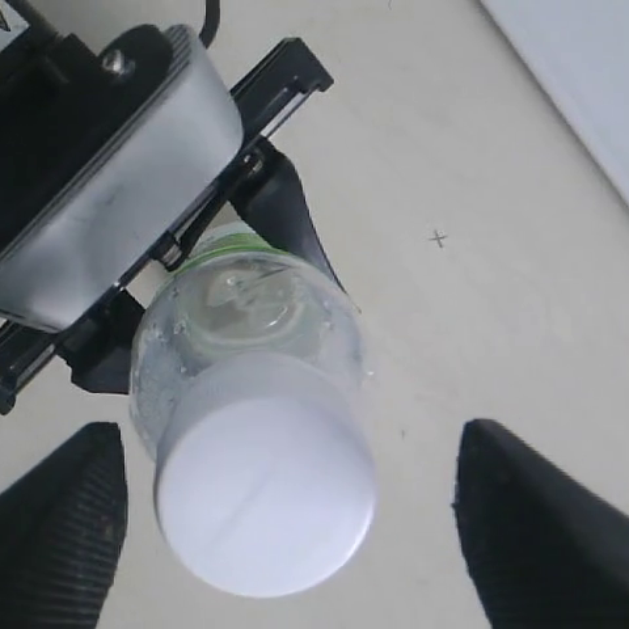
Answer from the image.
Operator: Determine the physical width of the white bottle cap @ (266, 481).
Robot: Looks like 3.9 cm.
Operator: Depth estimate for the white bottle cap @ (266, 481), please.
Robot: That's 11.6 cm.
